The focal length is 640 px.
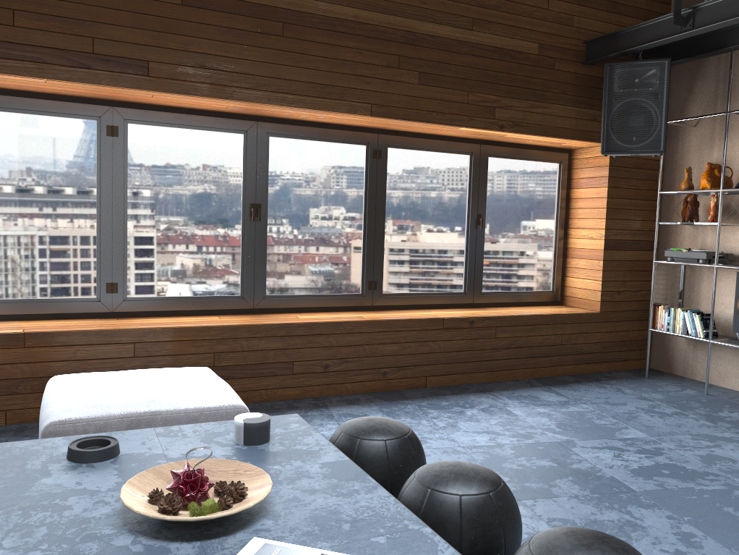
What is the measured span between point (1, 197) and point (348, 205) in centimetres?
233

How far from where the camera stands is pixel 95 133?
4146mm

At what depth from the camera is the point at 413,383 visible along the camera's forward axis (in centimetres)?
478

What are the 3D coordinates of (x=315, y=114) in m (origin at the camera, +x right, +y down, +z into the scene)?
(-0.37, -1.12, 4.43)

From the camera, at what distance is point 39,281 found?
4085 mm

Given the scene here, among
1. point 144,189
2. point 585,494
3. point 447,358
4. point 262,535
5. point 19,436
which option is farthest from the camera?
point 447,358

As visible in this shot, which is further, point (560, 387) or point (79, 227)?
point (560, 387)

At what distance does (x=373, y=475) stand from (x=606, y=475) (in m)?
1.52

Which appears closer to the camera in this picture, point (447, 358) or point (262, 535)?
point (262, 535)

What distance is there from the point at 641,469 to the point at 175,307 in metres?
3.07

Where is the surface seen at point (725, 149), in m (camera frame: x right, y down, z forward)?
(2.65, -0.95, 4.77)

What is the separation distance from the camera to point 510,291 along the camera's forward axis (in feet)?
18.6

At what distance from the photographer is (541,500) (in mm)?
2886

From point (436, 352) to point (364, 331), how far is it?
24.9 inches

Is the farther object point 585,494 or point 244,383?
point 244,383

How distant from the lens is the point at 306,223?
15.8 ft

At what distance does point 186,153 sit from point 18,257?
1.25 m

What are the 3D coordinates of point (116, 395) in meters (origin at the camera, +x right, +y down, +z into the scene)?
(-1.06, 0.49, 2.69)

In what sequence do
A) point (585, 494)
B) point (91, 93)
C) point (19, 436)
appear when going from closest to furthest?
point (585, 494) → point (19, 436) → point (91, 93)

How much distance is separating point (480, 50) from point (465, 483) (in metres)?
3.72

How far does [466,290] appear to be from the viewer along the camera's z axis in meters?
5.46

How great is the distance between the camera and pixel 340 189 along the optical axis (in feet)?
16.1

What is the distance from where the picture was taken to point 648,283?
18.8 feet
